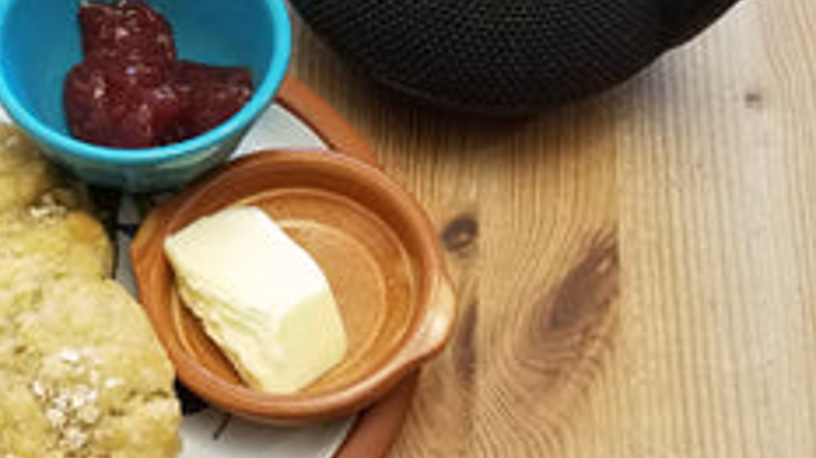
how far is it the oatmeal scone at <33, 417> to the surface at <229, 302>
A rough figure will do. Tell me briefly.
Answer:
Just about 70 millimeters.
Distance of the terracotta bowl at <348, 256> from the lens? A rough figure will do. Answer in a sentence.
Answer:
I'd say 592 millimeters.
The oatmeal scone at <33, 417> is how far from the camera? A rough figure will do. Answer in a sentence.
Answer:
I'd say 538 millimeters.
distance from camera to the surface at <495, 421>? A rough figure will do. Tell me briefly.
Answer:
Looks like 587 millimeters.
What's the length of the vector from the surface at <173, 288> to the terracotta bowl at <348, 256>? A rough figure will do. Tell me briefly.
Answer:
Roughly 58 millimeters.
Find the depth of the surface at <173, 288>. A rough figure will do. Tell me briefly.
Answer:
Around 583 millimeters.
Does the surface at <628, 396> fall at a range of less than 960 millimeters from the camera? Reply YES or NO.
Answer:
YES.
